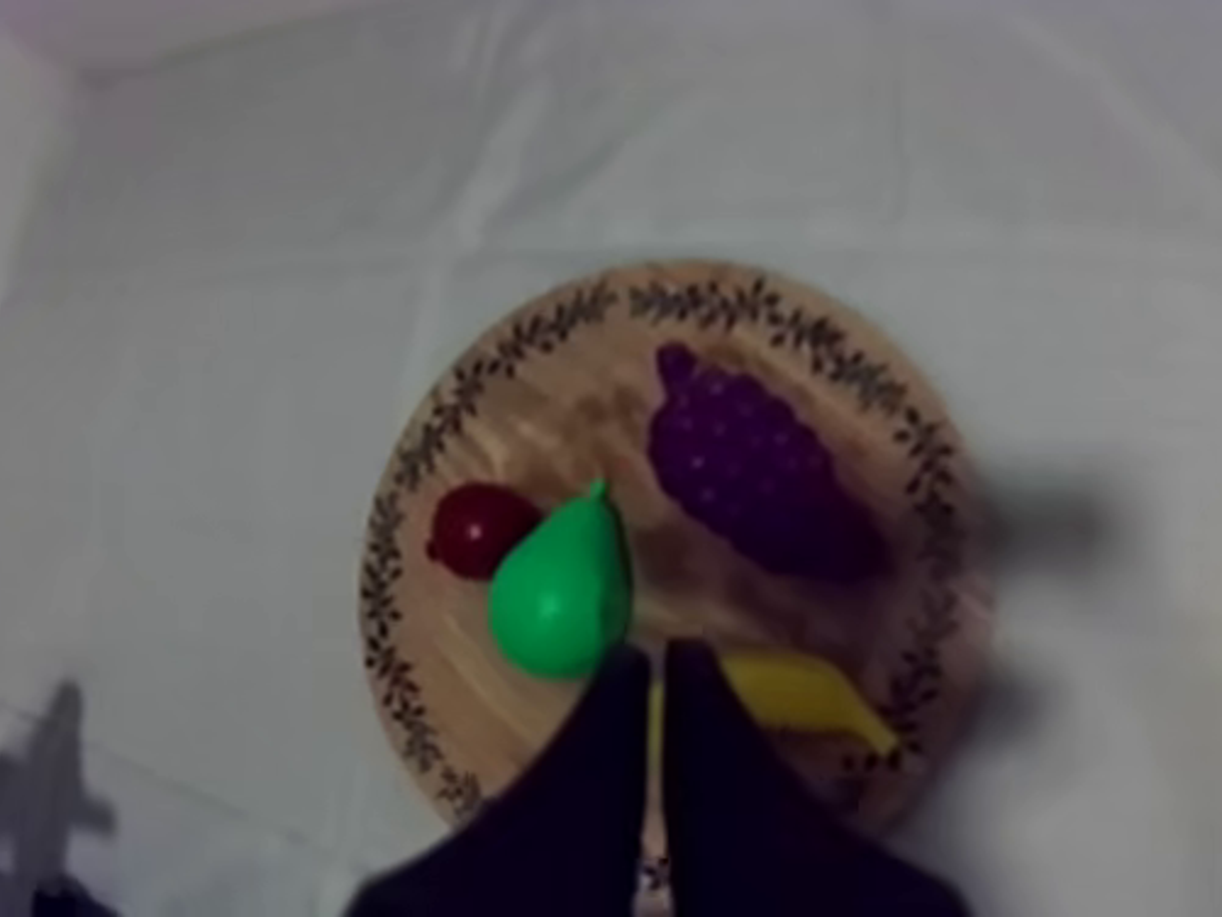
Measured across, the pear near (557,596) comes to 0.072 metres.
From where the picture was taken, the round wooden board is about 0.462 metres away.
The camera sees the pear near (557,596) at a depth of 0.384 metres.
